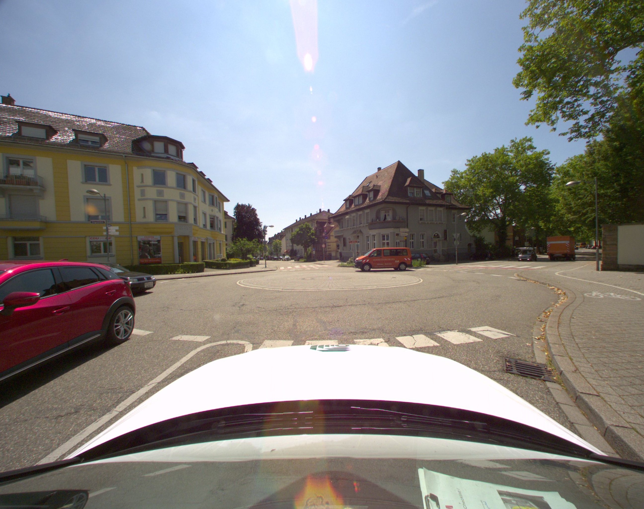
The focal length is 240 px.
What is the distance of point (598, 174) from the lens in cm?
1561

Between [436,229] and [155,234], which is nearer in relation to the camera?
[155,234]

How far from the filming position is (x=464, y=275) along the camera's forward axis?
46.4 feet

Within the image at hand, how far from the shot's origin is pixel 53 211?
2073 cm

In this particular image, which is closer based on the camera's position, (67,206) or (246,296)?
(246,296)

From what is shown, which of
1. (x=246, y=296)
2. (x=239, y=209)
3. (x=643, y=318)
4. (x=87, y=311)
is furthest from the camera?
(x=239, y=209)

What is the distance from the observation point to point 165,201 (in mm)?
24128

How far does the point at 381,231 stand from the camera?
3236 cm

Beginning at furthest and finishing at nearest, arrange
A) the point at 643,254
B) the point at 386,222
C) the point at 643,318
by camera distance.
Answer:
1. the point at 386,222
2. the point at 643,254
3. the point at 643,318

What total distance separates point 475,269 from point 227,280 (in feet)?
59.1

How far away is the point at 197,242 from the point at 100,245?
8.79 m

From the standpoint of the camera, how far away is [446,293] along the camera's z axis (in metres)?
8.23

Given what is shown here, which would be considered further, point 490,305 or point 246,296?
point 246,296

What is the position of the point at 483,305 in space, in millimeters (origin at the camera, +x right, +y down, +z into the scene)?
(4228, 1383, 6500)

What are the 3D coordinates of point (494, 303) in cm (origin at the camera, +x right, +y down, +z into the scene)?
(474, 139, 681)

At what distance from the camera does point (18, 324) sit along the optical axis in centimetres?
265

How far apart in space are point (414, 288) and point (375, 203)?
24953mm

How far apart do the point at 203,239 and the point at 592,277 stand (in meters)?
35.3

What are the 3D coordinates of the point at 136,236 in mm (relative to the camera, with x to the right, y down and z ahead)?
(-18478, -1544, 23387)

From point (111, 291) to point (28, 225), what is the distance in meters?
25.4

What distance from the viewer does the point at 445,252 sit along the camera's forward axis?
36.8 m

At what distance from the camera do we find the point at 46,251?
2051cm

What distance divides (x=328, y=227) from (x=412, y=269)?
3458cm
